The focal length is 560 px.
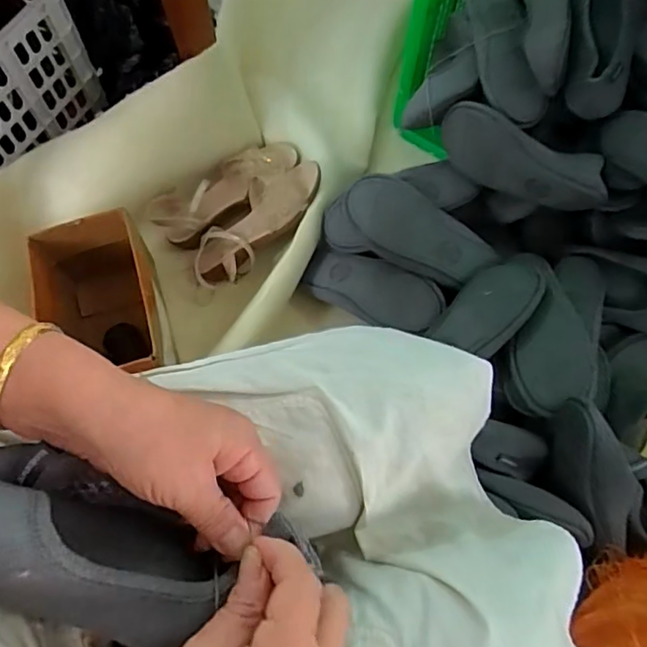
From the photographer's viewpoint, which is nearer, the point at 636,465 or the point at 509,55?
the point at 636,465

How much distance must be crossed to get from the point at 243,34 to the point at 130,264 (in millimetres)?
464

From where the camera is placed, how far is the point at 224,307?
0.889 meters

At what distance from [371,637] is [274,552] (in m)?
0.095

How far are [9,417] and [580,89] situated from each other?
721 mm

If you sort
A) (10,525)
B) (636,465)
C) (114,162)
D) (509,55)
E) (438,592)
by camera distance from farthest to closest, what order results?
(114,162), (509,55), (636,465), (438,592), (10,525)

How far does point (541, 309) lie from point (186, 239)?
541mm

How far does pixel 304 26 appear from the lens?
0.996 meters

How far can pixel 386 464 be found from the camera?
1.189ft

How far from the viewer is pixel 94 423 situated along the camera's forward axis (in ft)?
0.889

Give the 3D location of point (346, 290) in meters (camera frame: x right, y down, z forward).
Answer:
(0.034, -0.049, 0.815)

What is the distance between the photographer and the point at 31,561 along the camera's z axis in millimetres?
253

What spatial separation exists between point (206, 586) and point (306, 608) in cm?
5.9

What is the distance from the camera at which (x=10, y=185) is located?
801 millimetres

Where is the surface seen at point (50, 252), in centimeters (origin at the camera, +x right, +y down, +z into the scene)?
(-37.3, -9.7, 76.0)

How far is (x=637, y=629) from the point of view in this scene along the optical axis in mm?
560

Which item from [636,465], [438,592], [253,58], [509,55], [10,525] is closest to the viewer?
[10,525]

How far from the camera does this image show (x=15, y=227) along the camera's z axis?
81.1cm

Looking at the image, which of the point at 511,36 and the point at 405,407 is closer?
the point at 405,407

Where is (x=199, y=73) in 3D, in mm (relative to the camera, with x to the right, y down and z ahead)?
(-174, -351, 780)

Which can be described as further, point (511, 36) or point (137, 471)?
point (511, 36)

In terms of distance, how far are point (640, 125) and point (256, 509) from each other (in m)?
0.718

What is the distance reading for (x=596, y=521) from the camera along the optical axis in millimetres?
620
